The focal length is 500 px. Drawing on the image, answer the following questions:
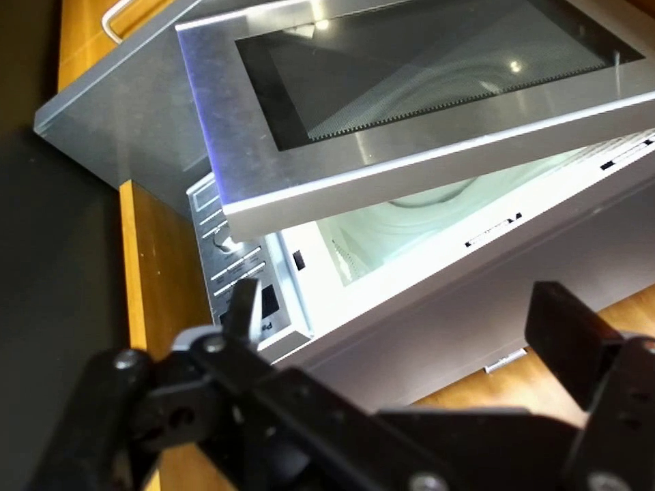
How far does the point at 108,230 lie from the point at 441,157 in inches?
15.69

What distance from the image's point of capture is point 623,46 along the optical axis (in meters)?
0.410

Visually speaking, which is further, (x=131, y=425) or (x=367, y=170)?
(x=367, y=170)

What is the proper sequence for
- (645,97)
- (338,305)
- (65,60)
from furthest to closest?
(65,60) → (338,305) → (645,97)

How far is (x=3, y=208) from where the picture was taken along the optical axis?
44.9 centimetres

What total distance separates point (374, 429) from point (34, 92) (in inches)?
25.57

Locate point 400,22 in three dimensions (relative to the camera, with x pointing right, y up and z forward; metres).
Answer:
(0.067, 0.206, 0.465)

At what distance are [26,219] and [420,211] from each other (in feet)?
1.677

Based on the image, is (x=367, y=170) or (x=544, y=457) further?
(x=367, y=170)

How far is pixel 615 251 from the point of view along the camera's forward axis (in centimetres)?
52.6

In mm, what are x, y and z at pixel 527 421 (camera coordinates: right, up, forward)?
(38, -33, 96)

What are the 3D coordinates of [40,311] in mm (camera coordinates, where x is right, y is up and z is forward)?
(-250, -57, 425)

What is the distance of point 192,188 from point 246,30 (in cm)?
24.8

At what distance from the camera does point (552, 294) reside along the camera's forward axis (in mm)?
151

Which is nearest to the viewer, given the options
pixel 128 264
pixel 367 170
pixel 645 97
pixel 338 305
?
pixel 367 170

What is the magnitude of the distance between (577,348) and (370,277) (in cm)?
34.7

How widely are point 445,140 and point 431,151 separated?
0.015 meters

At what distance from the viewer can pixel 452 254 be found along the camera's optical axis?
0.449 meters

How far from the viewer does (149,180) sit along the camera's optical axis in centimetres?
62.6

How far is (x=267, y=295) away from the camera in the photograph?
1.636 feet

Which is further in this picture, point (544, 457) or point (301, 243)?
point (301, 243)

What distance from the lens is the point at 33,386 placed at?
38.2 centimetres

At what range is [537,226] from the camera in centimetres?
44.4
